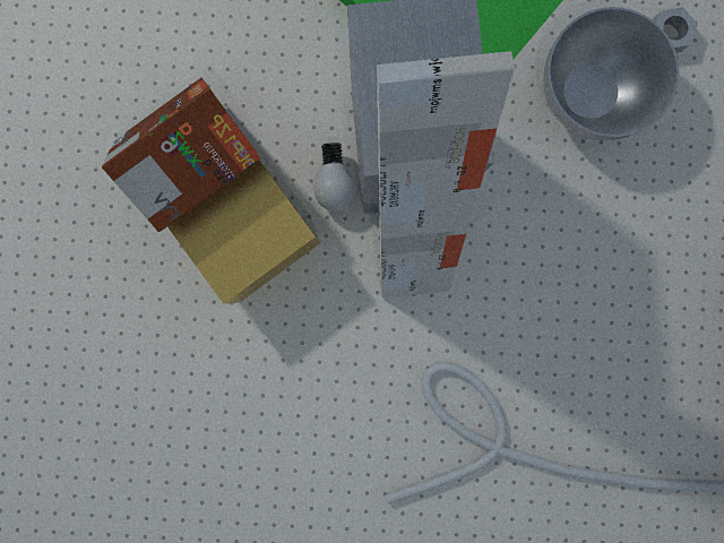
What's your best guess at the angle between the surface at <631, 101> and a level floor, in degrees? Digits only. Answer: 43
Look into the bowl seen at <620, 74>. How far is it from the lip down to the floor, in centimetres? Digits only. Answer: 3.9
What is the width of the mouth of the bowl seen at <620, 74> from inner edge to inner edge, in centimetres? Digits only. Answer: 7.8
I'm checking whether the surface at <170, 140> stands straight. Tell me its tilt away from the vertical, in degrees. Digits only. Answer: 63
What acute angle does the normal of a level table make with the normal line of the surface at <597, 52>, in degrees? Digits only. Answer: 40
